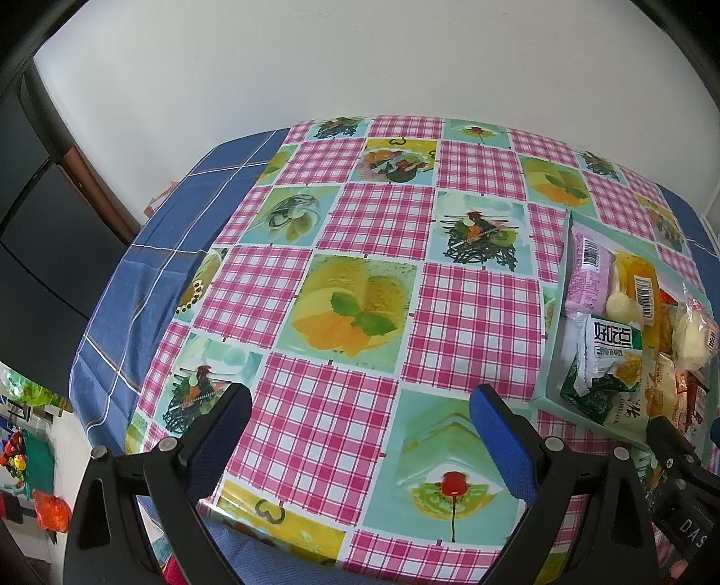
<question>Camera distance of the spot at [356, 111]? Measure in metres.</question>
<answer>around 0.443 m</answer>
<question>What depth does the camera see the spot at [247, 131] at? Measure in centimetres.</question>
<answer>around 54.0 cm</answer>
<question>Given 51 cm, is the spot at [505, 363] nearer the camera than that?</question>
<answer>yes</answer>
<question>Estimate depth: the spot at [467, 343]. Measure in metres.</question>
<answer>around 0.225 m</answer>
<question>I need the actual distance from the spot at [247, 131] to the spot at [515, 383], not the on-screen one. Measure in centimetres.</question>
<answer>around 73.0 cm</answer>
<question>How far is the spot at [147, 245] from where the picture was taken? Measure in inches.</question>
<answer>around 16.2 in</answer>
